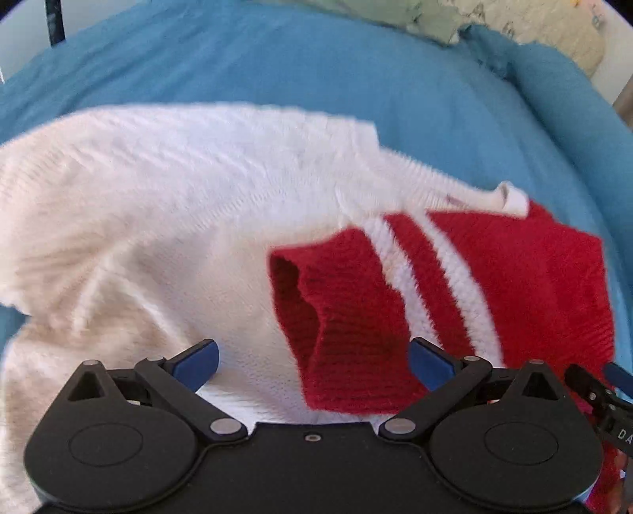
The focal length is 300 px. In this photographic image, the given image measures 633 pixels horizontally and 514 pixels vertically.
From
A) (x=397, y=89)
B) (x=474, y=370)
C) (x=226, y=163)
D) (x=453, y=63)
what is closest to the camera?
(x=474, y=370)

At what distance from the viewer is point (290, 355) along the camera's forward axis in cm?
14.0

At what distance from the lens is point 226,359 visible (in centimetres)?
13.5

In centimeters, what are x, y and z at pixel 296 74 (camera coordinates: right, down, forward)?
(-2.0, -25.4, 31.2)

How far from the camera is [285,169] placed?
0.199 m

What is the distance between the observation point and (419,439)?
0.059m

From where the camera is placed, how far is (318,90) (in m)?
0.299

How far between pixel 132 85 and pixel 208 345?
1.146 ft

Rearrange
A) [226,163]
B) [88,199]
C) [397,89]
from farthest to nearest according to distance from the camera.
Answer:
[397,89] > [226,163] > [88,199]

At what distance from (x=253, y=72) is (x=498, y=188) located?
31.9cm

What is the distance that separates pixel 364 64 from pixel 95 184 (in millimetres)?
413

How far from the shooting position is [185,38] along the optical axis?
343mm

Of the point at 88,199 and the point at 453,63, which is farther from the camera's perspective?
the point at 453,63

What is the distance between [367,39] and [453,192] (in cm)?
45.8

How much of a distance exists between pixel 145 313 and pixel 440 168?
0.286 m

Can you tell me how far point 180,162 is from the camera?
17.5 cm

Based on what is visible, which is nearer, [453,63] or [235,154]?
[235,154]

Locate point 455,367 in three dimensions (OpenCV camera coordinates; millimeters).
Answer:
(52, 33, 96)

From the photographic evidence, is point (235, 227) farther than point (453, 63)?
No

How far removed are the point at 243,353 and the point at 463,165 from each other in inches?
11.55

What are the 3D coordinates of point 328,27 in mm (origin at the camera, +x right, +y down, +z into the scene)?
(33, -521, 457)

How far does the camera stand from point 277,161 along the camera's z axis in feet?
0.659

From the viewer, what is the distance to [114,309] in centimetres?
12.6
